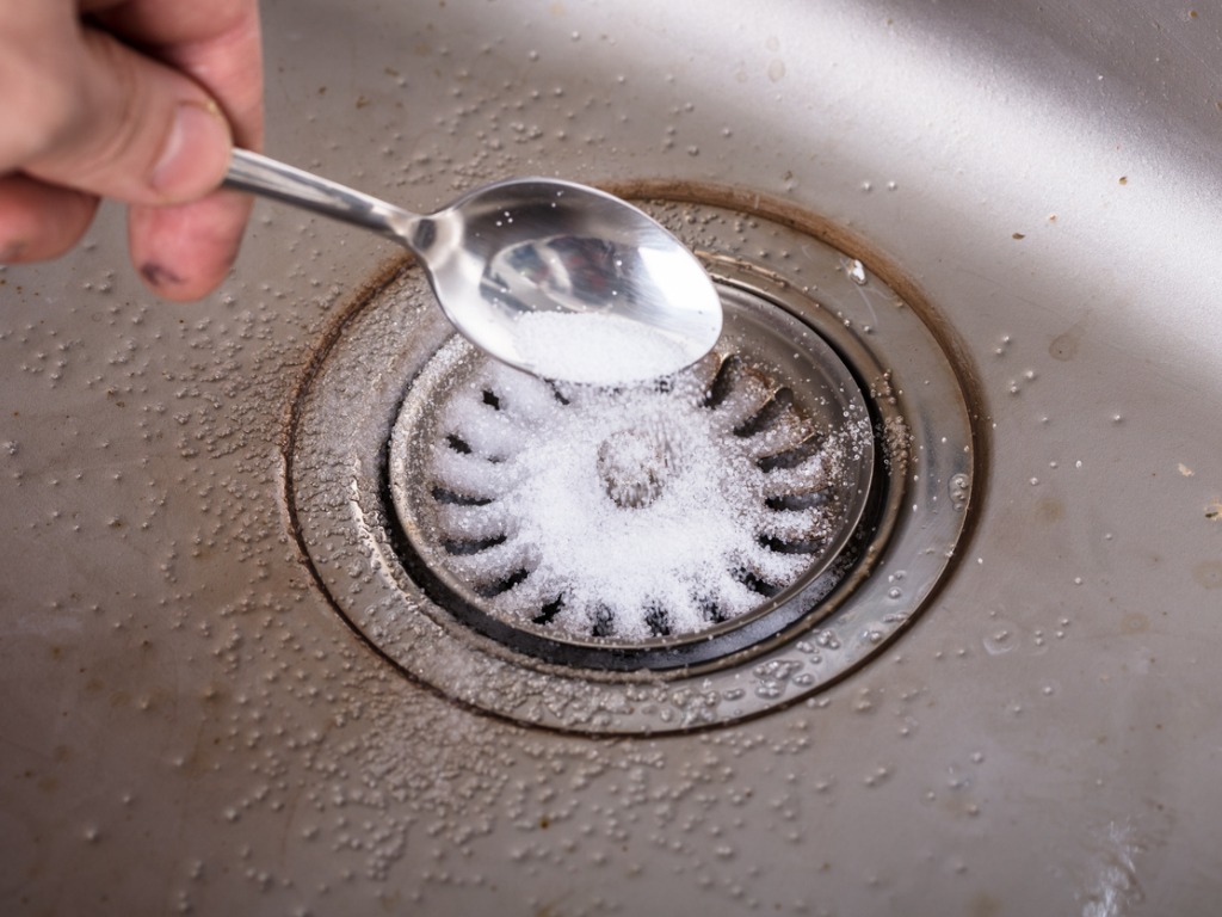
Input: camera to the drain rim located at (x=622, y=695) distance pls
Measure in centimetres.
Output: 26.5 cm
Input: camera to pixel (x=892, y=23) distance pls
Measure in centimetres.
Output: 32.0 cm
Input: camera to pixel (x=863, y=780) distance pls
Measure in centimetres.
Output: 25.8 cm
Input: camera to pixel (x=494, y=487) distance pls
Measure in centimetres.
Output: 29.4 cm
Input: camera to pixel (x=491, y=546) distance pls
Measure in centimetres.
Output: 29.2 cm
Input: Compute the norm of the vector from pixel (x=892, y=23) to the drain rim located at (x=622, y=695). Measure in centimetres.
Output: 14.1 cm
